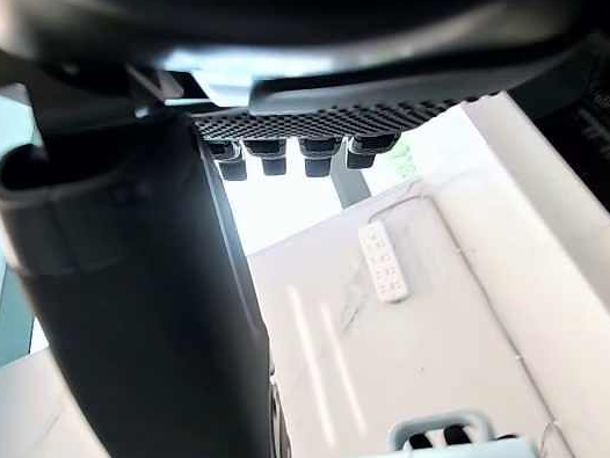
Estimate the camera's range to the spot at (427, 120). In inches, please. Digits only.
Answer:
3.3
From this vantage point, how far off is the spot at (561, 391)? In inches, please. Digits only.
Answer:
20.3
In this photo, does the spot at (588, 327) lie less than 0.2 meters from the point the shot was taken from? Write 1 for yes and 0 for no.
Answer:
0
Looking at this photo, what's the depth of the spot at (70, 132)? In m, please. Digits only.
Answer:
0.047
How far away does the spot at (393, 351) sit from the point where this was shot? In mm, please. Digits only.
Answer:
819
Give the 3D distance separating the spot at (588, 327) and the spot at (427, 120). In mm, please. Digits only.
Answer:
343
